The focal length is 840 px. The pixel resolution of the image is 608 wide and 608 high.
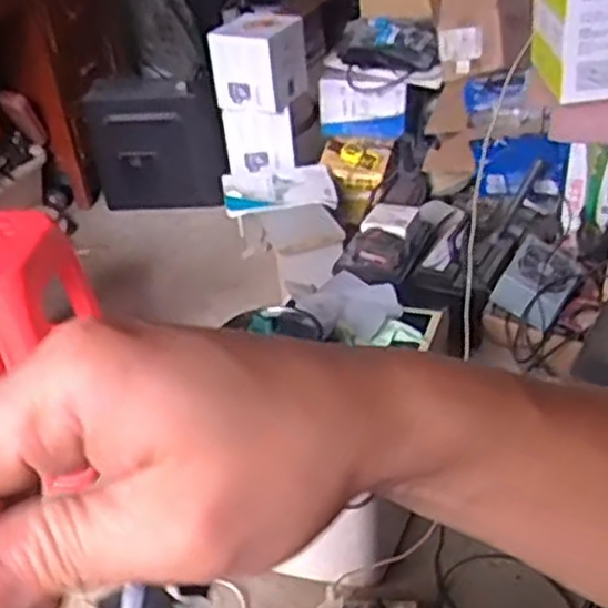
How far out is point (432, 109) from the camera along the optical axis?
2.272 m

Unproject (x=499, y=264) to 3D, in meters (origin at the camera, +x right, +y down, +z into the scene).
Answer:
(0.453, -0.089, 1.935)

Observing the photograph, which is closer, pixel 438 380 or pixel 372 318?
pixel 438 380

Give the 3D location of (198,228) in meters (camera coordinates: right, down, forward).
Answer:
(-0.283, -0.200, 2.305)

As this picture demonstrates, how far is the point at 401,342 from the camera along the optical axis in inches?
55.92

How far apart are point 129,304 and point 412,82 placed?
3.095 feet

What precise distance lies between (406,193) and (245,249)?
503 millimetres

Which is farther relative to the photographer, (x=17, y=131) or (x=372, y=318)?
(x=17, y=131)

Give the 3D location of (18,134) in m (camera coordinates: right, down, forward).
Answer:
(-0.753, -0.441, 2.316)

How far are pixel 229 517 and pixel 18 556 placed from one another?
52mm

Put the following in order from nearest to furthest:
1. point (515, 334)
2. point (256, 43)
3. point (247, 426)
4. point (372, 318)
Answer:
point (247, 426), point (372, 318), point (515, 334), point (256, 43)

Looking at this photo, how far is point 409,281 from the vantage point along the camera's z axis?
182.0 cm

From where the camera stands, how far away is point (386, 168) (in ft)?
7.252

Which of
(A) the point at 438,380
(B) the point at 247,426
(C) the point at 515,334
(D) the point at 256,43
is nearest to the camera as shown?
(B) the point at 247,426

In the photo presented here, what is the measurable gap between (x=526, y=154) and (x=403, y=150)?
323mm

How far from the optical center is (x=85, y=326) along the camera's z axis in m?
0.198

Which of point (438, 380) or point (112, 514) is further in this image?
point (438, 380)

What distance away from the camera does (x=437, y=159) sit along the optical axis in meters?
2.228

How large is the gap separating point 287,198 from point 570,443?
1851 millimetres

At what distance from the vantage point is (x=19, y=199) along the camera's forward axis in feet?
7.621

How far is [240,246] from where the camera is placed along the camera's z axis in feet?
7.017

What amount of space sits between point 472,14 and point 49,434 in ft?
8.228

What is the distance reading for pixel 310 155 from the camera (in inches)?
92.07
